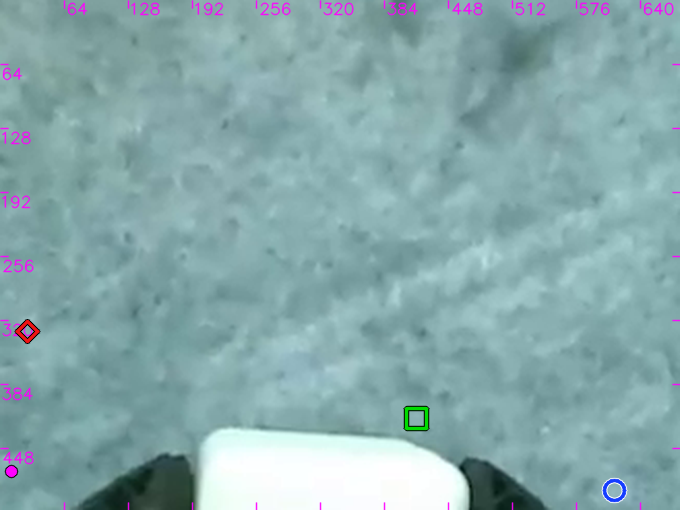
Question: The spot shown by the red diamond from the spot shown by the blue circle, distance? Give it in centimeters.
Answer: 9.7cm.

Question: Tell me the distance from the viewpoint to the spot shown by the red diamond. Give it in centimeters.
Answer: 14.0cm.

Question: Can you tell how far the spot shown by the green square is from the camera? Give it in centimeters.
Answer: 14.8cm.

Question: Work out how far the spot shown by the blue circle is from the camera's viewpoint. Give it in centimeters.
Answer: 15.3cm.

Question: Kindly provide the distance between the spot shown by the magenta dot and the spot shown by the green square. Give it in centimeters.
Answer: 6.4cm.

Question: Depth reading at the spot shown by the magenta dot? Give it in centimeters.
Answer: 13.9cm.

